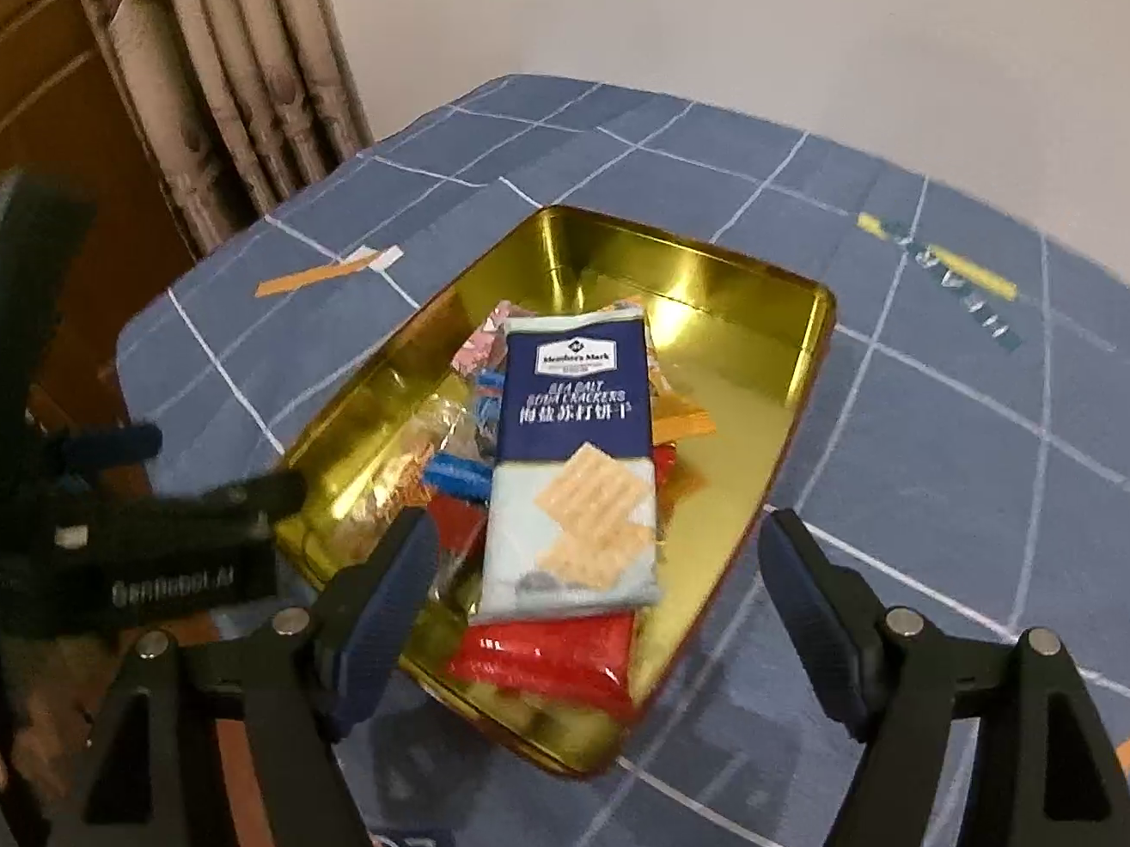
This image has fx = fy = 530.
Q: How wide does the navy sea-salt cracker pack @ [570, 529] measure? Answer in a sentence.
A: A gripper closing on the navy sea-salt cracker pack @ [570, 529] needs an opening of about 5.2 centimeters.
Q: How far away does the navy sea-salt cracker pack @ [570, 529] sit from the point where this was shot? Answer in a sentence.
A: Seen from the camera, the navy sea-salt cracker pack @ [570, 529] lies at a depth of 15.7 centimeters.
